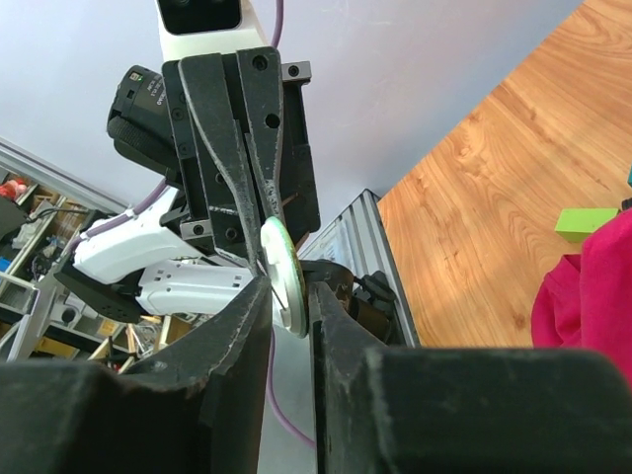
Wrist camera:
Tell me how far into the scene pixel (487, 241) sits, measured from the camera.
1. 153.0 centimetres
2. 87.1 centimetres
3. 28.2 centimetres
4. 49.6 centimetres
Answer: 4
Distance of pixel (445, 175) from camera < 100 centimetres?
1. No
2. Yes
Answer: 2
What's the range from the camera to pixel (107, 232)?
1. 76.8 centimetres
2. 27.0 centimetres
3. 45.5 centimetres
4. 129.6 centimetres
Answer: 3
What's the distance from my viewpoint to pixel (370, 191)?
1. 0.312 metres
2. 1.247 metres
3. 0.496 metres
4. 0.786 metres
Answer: 4
